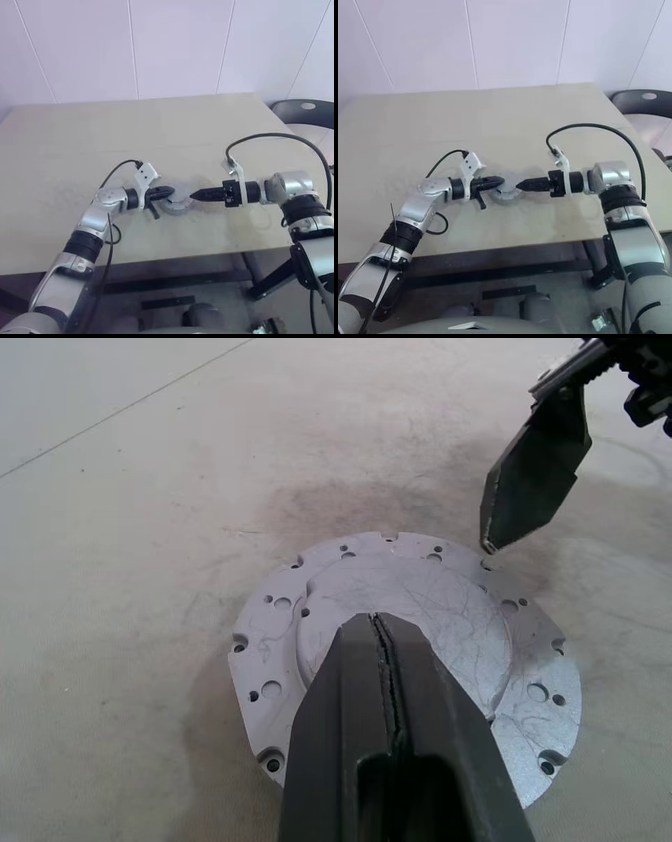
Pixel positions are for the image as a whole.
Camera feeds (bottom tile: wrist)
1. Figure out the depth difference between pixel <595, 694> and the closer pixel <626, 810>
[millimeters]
25
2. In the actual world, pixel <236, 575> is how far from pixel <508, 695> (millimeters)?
113
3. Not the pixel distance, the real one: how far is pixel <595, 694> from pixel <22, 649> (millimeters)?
203
